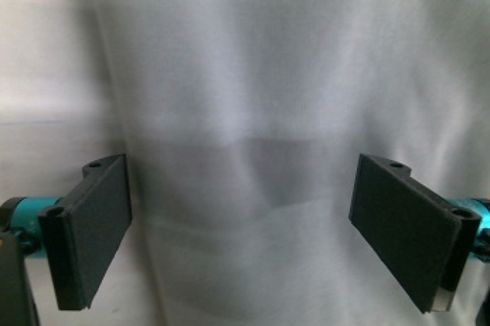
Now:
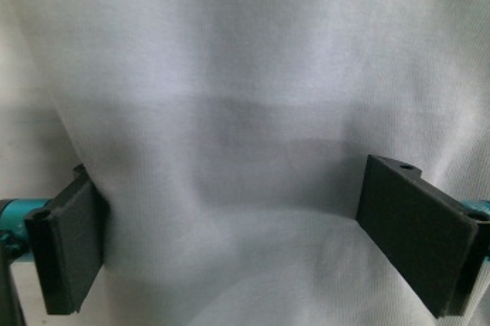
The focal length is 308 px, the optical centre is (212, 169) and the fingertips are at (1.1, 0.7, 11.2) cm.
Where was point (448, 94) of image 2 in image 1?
[441, 90]
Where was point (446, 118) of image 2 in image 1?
[442, 109]
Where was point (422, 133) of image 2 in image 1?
[426, 122]
